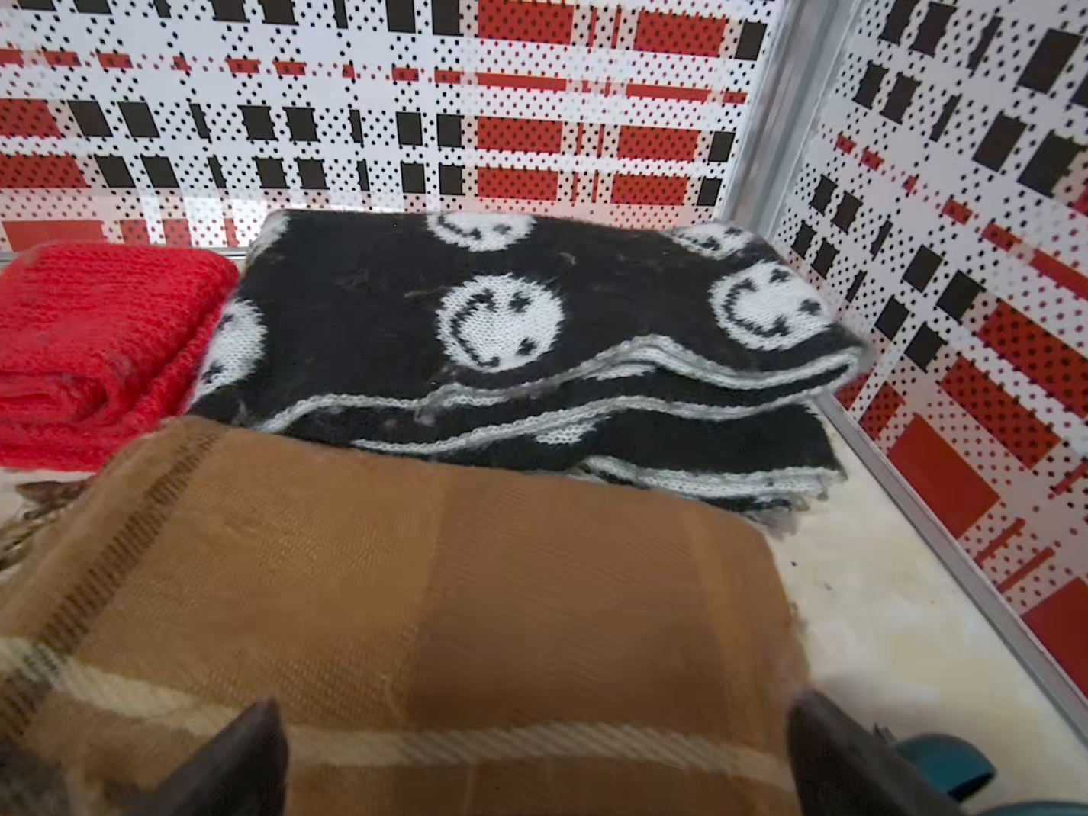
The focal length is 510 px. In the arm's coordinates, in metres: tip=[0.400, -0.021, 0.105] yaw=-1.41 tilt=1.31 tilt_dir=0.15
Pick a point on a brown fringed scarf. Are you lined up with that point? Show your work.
Brown fringed scarf: pixel (522, 650)
Going straight down, the gripper lands at: (518, 812)
Offset right in the picture ≈ 0.000 m
Offset up in the picture ≈ 0.037 m
Picture right, in the arm's axes = (cos(yaw), sin(yaw)) = (cos(-1.41), sin(-1.41)) = (0.160, -0.987)
Picture up, in the arm's axes = (-sin(yaw), cos(yaw)) = (0.987, 0.160)
Move = offset right · picture right + offset up · picture up = 0.000 · (0.160, -0.987) + 0.037 · (0.987, 0.160) = (0.037, 0.006) m
New position = tip + move = (0.400, -0.021) + (0.037, 0.006) = (0.437, -0.015) m
Distance to move = √(0.037² + 0.006²) = 0.037 m
Lined up (within 0.02 m)? 0.037 ≥ 0.02, so no
